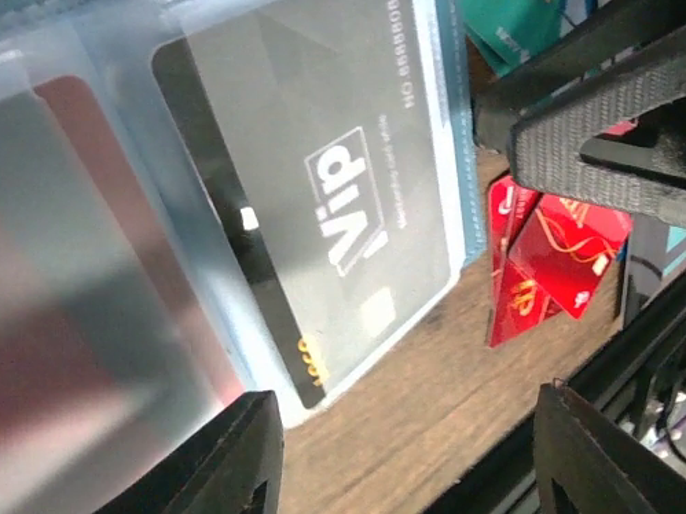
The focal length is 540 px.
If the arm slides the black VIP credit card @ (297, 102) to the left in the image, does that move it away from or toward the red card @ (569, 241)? Away from.
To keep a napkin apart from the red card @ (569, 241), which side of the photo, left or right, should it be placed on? Left.
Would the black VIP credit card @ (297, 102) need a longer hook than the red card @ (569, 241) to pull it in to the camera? No.
